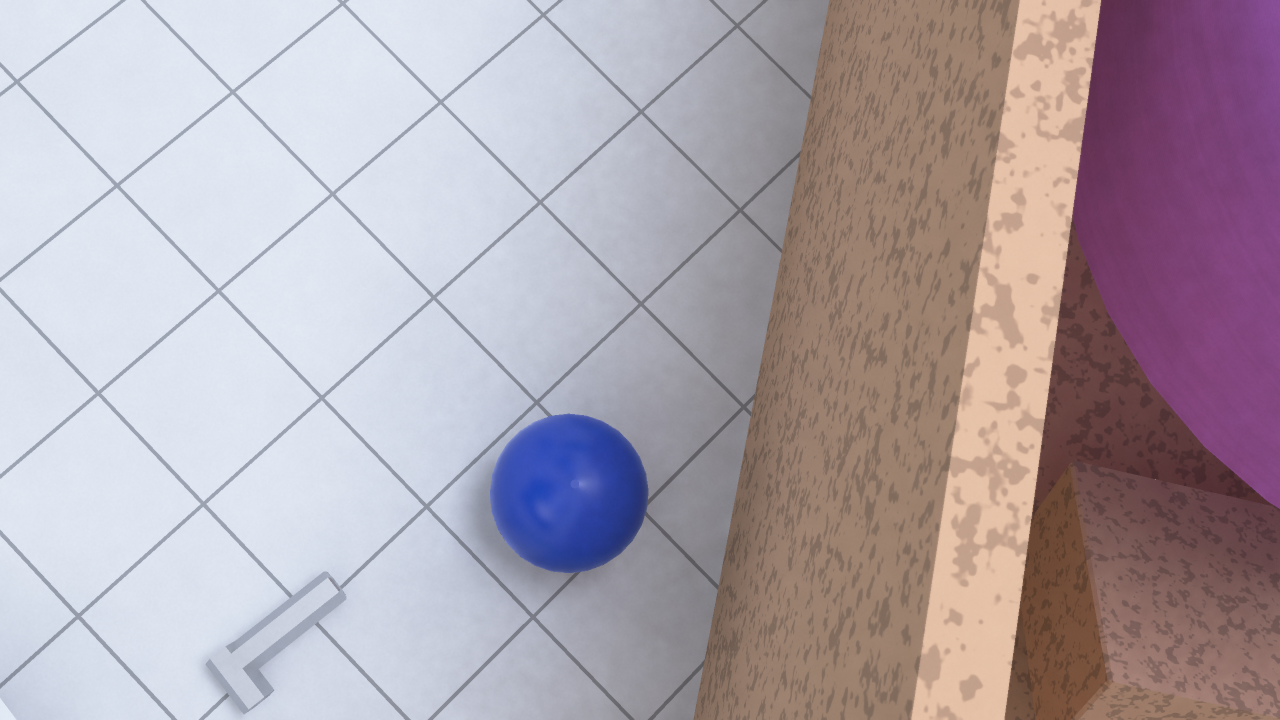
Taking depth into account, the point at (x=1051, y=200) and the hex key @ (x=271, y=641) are 8.7 in apart.
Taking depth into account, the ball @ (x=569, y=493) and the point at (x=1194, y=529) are 6.1 in apart.
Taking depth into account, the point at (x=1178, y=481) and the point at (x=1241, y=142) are 6.8 in apart.
